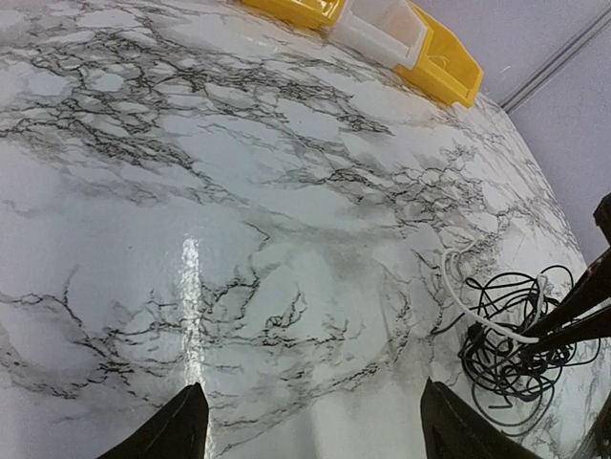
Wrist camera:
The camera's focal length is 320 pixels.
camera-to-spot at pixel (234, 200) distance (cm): 17.8
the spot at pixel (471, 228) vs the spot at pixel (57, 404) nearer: spot at pixel (57, 404)
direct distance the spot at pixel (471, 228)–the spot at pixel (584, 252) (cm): 52.2
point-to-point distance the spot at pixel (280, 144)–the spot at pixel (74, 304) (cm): 16.3
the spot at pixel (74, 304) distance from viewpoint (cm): 11.2
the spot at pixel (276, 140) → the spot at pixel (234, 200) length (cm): 6.4
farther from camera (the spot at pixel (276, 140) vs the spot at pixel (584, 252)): spot at pixel (584, 252)
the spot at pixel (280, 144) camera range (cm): 21.8
